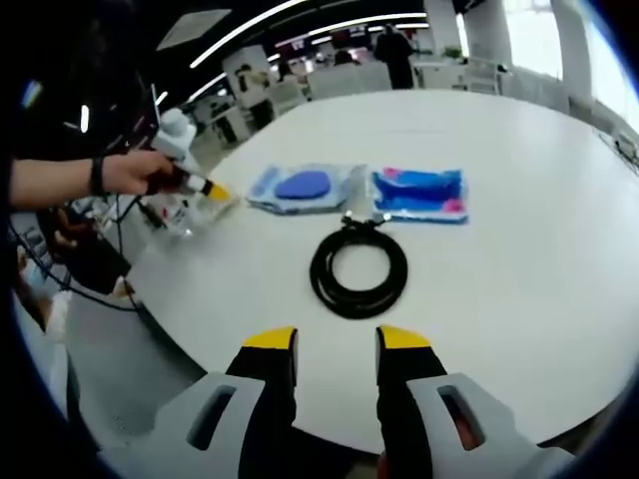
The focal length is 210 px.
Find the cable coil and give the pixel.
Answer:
[359,270]

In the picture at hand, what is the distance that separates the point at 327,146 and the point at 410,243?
350 mm

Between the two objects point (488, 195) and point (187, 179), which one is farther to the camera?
point (187, 179)

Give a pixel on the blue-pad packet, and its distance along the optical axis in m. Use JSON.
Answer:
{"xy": [304, 188], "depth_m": 0.349}

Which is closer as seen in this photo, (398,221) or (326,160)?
(398,221)

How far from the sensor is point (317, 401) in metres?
0.14

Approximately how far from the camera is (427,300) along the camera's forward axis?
0.593 feet

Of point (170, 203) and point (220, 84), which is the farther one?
point (220, 84)

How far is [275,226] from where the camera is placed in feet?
1.05

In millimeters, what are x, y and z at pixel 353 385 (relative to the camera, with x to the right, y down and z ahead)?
(20, 130, 146)

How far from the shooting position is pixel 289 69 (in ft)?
7.84

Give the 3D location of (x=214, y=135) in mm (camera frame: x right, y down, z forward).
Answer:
(-2591, -2209, 3844)

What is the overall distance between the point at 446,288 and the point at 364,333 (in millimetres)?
91

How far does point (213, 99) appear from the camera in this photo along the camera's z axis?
3430mm

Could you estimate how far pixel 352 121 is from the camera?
1.901ft

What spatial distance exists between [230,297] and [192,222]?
26.7cm

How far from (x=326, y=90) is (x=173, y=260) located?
1133mm

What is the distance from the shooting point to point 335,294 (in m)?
0.20

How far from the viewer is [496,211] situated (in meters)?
0.22
